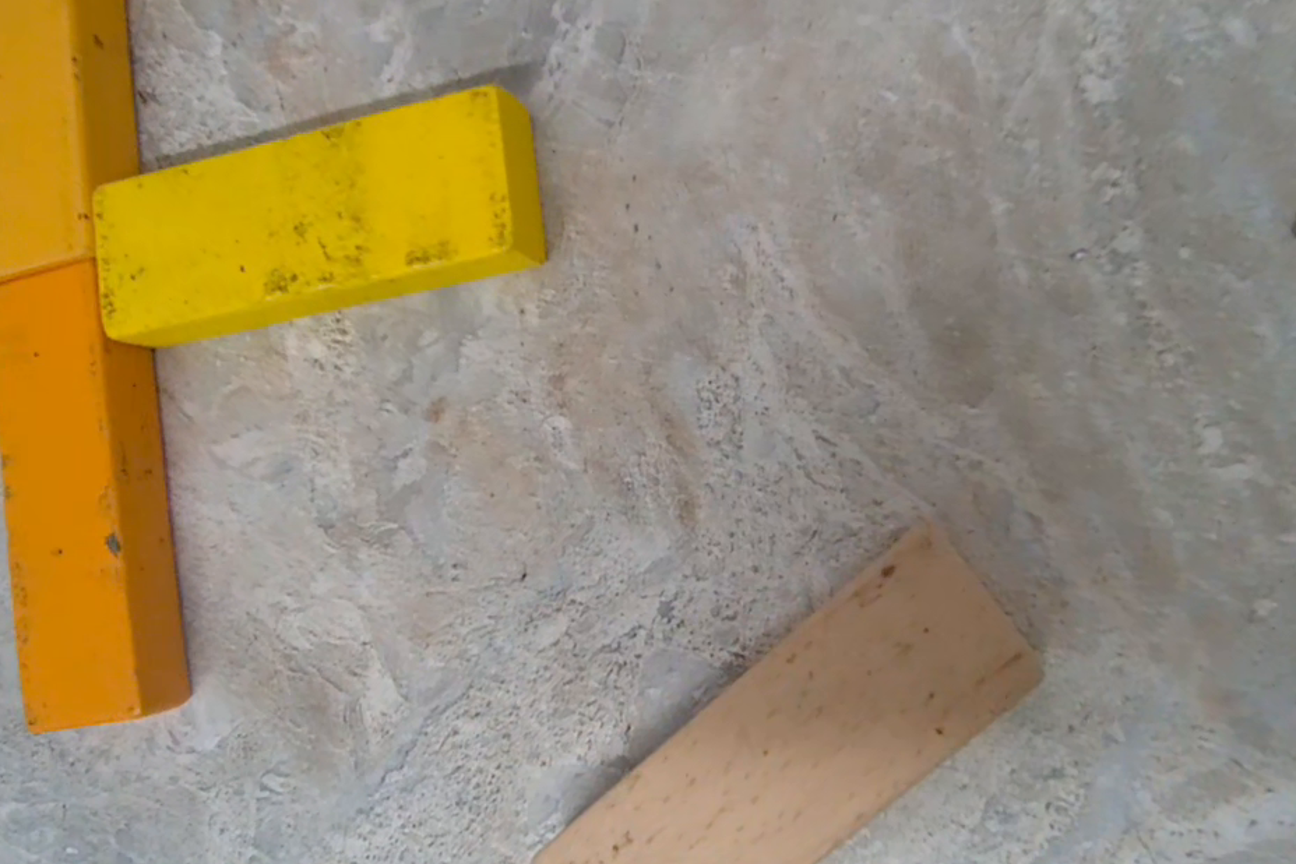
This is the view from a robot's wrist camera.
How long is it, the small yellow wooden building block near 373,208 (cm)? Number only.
9.3

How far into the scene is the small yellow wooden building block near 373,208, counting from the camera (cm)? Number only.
17.9

